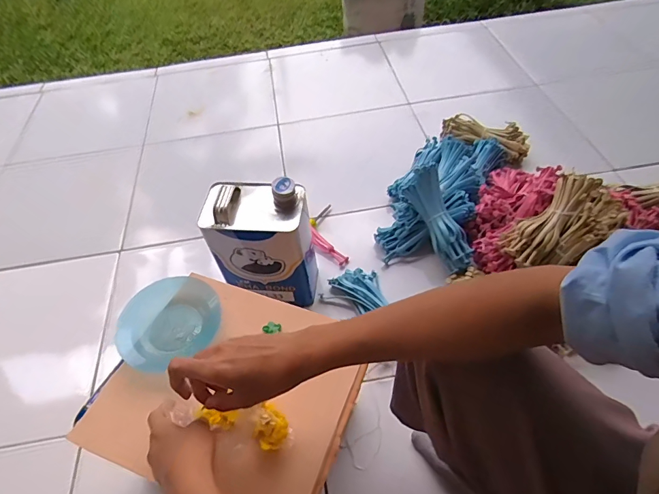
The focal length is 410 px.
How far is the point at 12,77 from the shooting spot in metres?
1.808

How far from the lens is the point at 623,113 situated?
1.253 m

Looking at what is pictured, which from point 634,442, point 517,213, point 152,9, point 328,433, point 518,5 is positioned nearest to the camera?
point 634,442

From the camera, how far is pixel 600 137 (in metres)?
1.321

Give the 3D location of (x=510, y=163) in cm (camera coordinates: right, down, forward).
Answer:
(42.5, -19.6, 96.6)

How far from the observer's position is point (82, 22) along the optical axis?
6.882ft

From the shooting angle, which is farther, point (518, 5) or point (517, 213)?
point (518, 5)

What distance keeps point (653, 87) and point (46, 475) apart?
5.602 feet

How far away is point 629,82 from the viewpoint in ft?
3.820

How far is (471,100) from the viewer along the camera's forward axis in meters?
1.205

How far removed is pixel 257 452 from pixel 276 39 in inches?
77.75

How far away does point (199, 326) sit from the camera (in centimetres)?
52.7

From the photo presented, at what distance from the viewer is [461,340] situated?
0.333 metres

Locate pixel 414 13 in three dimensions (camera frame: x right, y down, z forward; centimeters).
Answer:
(34.4, -94.9, 166.5)

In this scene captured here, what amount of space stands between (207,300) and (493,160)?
726mm

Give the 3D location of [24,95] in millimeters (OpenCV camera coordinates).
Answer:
(-1000, -497, 1341)

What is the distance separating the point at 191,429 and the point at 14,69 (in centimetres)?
217.8

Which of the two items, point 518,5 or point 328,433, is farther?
point 518,5

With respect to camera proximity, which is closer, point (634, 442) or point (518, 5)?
point (634, 442)

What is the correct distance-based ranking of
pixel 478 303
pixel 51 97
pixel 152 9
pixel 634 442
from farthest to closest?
pixel 152 9, pixel 51 97, pixel 634 442, pixel 478 303

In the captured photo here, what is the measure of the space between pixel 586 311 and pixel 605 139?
134.8cm

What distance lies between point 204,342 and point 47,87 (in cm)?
131.4

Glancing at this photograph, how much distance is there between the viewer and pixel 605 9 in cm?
136.6
